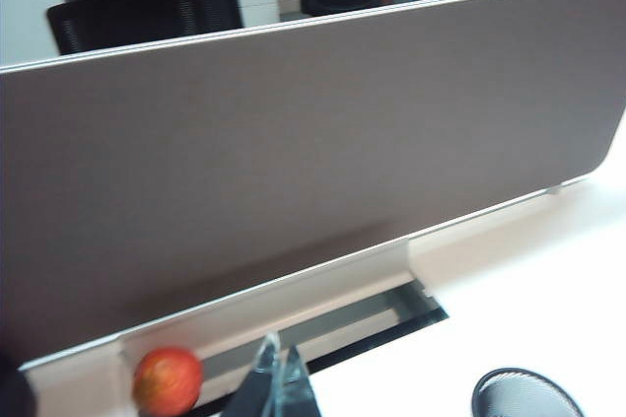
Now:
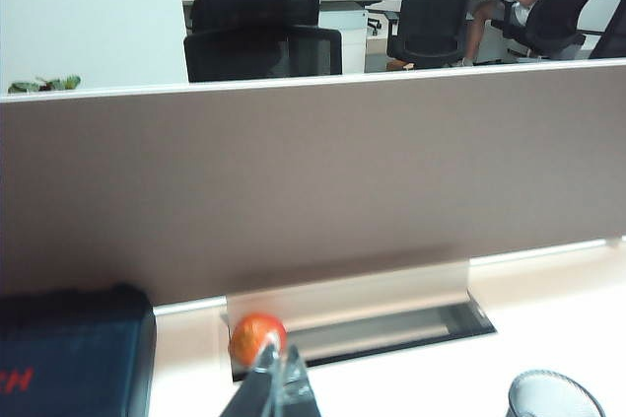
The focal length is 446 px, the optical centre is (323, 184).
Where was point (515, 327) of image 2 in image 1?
[467, 308]
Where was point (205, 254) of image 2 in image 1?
[80, 287]
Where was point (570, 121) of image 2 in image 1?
[502, 63]
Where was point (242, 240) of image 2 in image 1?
[126, 261]
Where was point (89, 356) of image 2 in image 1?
out of view
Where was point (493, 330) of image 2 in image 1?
[444, 315]
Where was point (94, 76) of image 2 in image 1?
out of view
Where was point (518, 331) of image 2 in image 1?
[469, 307]
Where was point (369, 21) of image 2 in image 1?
out of view
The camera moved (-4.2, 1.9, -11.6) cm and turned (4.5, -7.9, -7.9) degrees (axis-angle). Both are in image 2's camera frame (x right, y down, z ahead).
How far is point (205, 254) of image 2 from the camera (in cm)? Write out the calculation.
In image 1: (80, 287)
Lens distortion: small
Corrected for the turn = (80, 287) rotated by (-4.5, 7.9, 7.9) degrees = (138, 288)
Parallax in x = 138 - 205 = -67 px
Pixels from centre = 138 - 323 = -185 px
Depth = (focal length * move right - pixels from centre * move ahead) / parallax = (446 * (-4.2) - (-185) * (-11.6)) / (-67) = (-1873.2 - 2146) / (-67) = -4019.2 / (-67) = 60.0 cm
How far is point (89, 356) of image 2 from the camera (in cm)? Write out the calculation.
In image 1: out of view, so can't triangulate
Depth by eye: about 49.0 cm
